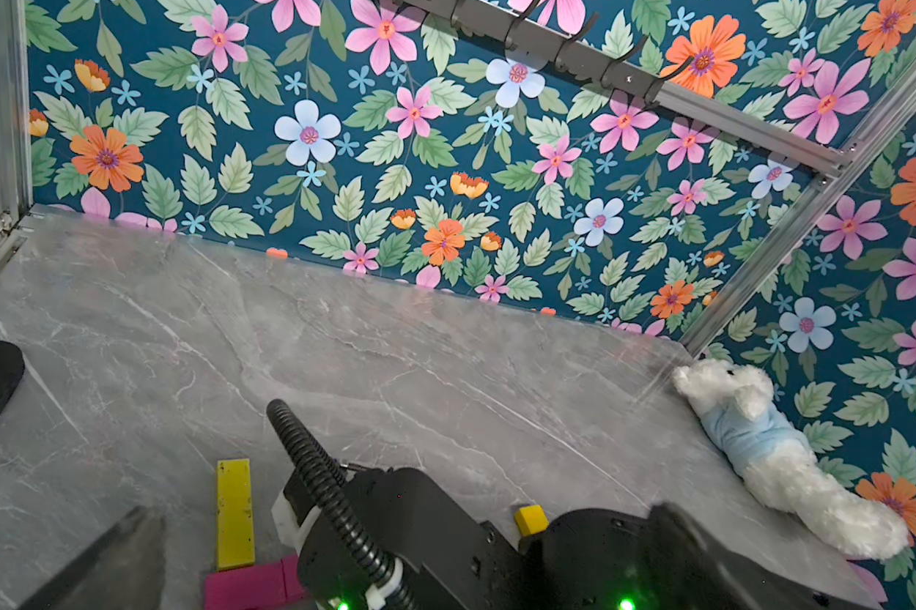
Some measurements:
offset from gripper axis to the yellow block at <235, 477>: 6.4 inches to the left and 11.4 inches down
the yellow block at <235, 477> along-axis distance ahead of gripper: 9.9 inches
